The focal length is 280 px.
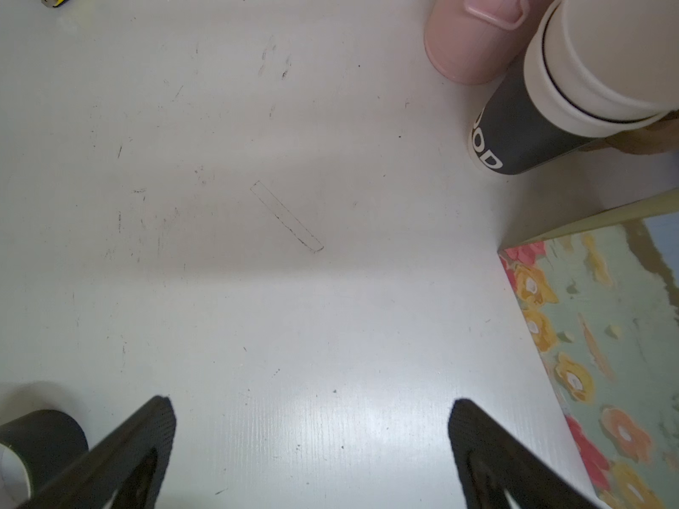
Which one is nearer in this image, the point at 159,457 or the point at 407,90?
the point at 159,457

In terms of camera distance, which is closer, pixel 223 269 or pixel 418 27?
pixel 223 269

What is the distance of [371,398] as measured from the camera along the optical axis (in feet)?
0.850

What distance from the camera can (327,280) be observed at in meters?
0.267

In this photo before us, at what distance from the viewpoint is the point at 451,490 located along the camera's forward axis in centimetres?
25.6

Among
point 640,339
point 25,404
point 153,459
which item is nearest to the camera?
point 153,459

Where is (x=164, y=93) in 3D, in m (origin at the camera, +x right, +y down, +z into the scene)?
(-0.181, -0.156, 0.276)

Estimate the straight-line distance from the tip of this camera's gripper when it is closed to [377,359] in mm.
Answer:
178

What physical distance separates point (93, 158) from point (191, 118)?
107 mm

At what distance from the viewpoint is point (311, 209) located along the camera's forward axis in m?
0.273

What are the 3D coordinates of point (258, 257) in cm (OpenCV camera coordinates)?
(-7.9, 0.2, 26.5)

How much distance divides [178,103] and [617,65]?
336mm

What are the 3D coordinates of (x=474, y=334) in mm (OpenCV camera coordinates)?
(120, 68, 271)

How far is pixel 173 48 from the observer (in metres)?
0.282

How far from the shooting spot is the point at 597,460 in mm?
240

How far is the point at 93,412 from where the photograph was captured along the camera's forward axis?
0.788 feet

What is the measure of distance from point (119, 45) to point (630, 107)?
42.4 centimetres

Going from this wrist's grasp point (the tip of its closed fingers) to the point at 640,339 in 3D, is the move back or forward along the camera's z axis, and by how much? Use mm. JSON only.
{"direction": "forward", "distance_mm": 72}

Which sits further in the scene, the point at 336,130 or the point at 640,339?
the point at 336,130

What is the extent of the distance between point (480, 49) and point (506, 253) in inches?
6.56

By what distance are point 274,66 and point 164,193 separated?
0.164 meters

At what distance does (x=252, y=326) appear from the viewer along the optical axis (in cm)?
25.8

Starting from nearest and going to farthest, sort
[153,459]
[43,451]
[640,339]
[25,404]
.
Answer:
[153,459] < [640,339] < [43,451] < [25,404]

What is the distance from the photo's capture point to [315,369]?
0.258 m

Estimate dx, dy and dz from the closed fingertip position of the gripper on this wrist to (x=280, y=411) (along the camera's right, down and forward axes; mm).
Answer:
(-45, 82, 157)

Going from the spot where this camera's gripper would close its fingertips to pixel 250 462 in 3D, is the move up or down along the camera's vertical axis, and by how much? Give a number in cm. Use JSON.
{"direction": "down", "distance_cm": 12.3}

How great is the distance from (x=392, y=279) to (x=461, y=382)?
0.104m
